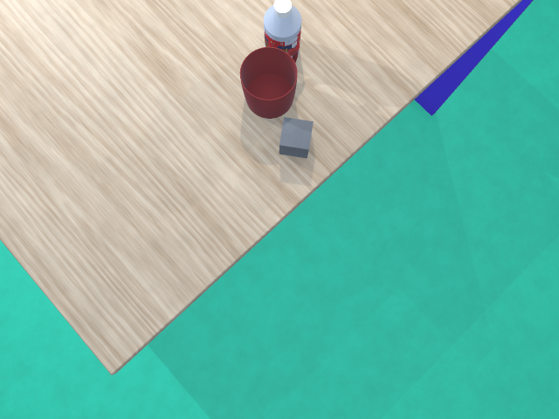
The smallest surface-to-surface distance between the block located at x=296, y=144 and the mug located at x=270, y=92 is 0.02 metres.
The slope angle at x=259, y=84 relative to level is 0 degrees.
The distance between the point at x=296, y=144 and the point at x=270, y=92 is 0.14 metres.
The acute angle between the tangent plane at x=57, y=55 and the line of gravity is 90 degrees.
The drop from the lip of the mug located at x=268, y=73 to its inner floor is 0.09 metres.
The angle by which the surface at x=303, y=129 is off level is 0 degrees.
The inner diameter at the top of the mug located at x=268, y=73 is 0.10 metres.
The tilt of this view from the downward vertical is 10 degrees.
